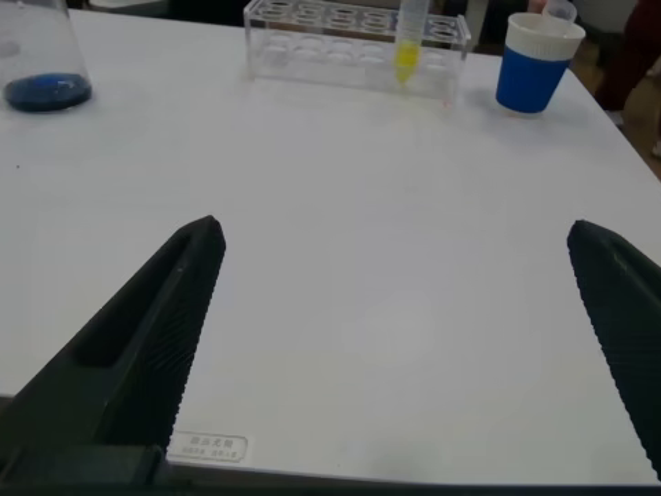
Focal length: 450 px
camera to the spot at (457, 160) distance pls 413 mm.
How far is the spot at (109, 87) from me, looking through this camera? 485 mm.
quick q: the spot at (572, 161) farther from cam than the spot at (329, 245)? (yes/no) Yes.
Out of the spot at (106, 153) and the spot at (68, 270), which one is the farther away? The spot at (106, 153).
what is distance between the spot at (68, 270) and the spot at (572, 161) 435 mm.
